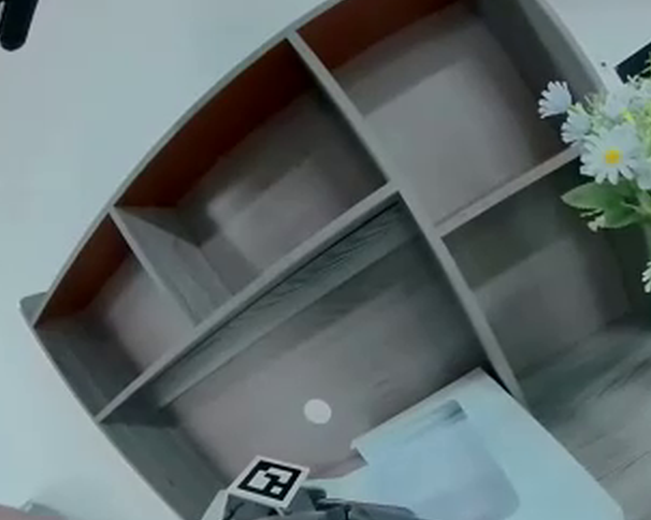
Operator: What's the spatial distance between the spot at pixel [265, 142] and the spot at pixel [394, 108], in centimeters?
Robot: 19.2 centimeters
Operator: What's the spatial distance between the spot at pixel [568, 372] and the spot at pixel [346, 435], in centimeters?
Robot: 37.8 centimeters
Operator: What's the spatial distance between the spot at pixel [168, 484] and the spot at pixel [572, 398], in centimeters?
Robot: 68.8 centimeters
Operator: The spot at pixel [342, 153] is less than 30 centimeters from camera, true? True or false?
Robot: False
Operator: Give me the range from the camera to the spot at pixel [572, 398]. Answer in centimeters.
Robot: 31.9 centimeters
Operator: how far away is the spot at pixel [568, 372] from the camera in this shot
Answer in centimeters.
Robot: 37.1 centimeters
